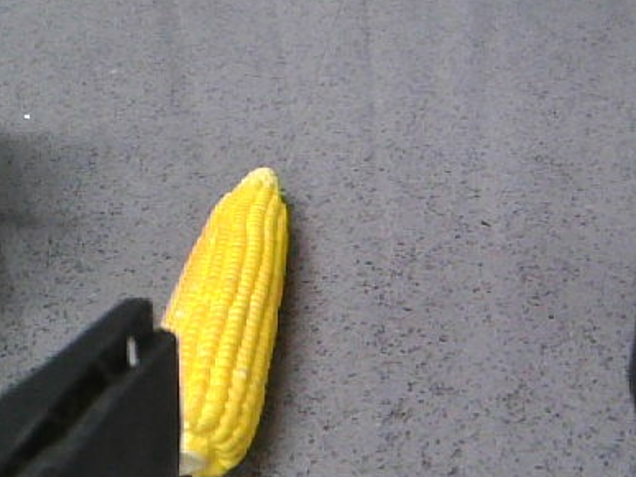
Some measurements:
Q: what depth is the corn at
I need it in centimetres.
A: 34.1 cm.
Q: Which way is the corn from the gripper, left or right?
A: Left.
